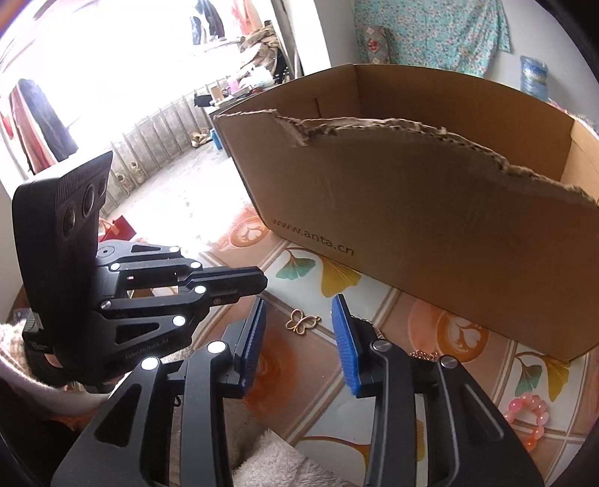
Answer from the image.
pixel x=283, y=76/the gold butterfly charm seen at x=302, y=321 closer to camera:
The gold butterfly charm seen at x=302, y=321
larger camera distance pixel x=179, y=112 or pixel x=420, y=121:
Pixel x=179, y=112
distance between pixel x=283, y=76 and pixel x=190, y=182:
1.243 meters
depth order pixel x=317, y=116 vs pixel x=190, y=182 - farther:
Pixel x=190, y=182
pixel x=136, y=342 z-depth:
0.081 meters
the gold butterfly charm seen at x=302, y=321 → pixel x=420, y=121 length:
0.268 meters
